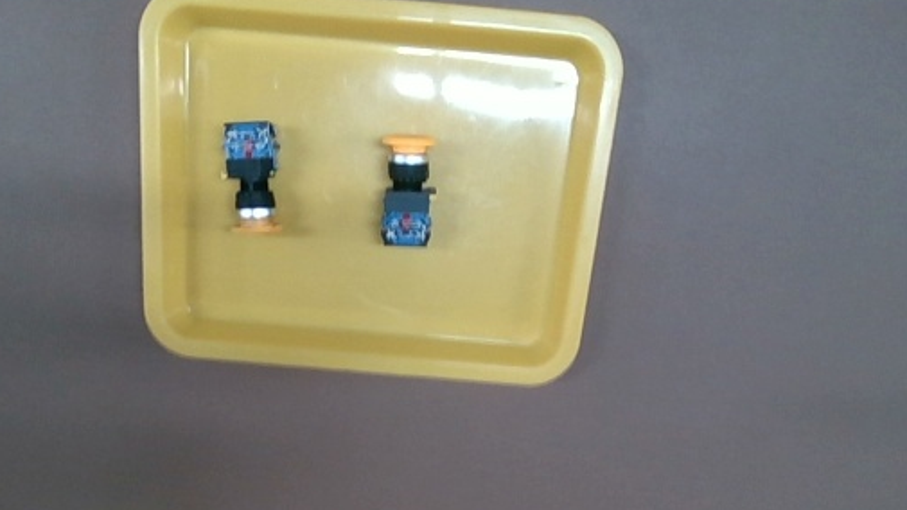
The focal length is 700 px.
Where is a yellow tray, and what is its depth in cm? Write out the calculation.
Location: (514, 90)
Edges: (143, 166), (599, 204)
Apparent span = √((599 - 143)² + (204 - 166)²) = 458 px
Actual span ≈ 33.3 cm
Distance = focal length × actual span / apparent span = 700 × 33.3 / 458 = 50.9 cm
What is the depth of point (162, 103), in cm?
49.1
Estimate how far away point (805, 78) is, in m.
0.494
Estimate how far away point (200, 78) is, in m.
0.506
